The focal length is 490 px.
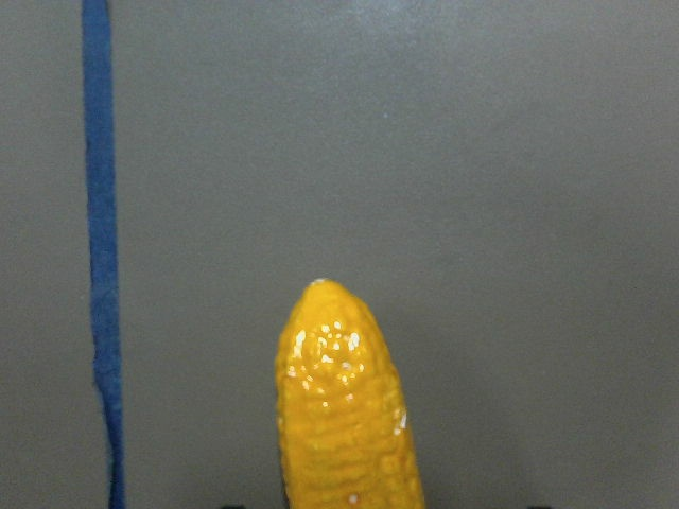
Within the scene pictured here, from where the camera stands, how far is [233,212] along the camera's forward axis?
168mm

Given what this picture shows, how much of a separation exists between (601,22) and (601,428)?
0.459ft

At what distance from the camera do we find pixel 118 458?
0.566 ft

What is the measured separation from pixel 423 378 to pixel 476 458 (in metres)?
0.04

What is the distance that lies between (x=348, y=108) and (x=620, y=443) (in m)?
0.15

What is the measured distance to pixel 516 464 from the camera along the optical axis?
0.17m

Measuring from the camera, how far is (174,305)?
0.556 ft

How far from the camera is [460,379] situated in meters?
0.17

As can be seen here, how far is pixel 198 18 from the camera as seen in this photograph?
165 mm

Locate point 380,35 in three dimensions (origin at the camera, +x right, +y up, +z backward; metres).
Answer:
(0.013, 0.073, -0.165)

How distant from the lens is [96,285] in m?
0.17

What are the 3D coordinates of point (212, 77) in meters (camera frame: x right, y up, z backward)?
(-0.043, 0.059, -0.166)

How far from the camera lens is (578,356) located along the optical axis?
17.1 centimetres

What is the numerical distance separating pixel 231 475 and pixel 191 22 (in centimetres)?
15.6

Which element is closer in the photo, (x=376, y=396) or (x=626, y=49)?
(x=376, y=396)

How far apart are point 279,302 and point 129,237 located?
0.06 m

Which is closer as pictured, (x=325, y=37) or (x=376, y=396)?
(x=376, y=396)

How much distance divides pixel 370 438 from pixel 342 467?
0.034 ft

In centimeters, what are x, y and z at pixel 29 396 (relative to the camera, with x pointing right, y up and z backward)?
(-10.9, -5.0, -17.2)

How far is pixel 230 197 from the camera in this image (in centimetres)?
16.8

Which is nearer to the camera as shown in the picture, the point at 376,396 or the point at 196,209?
the point at 376,396
